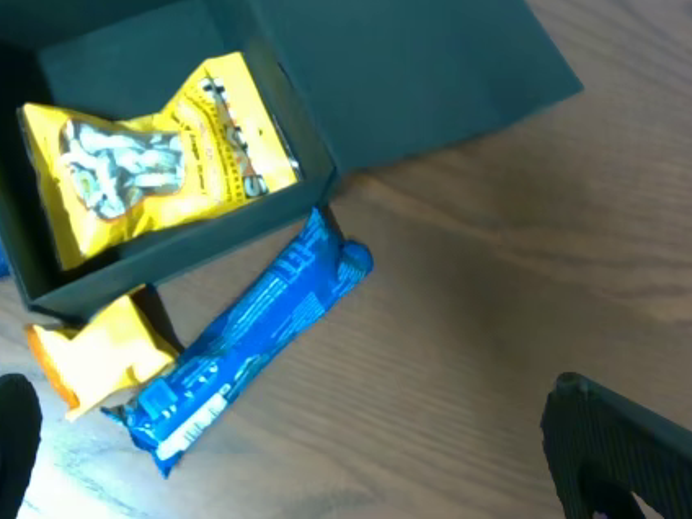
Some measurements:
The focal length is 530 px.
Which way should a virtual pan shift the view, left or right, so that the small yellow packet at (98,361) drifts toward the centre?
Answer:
Left.
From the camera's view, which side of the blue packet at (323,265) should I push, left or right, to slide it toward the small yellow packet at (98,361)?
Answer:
Right.
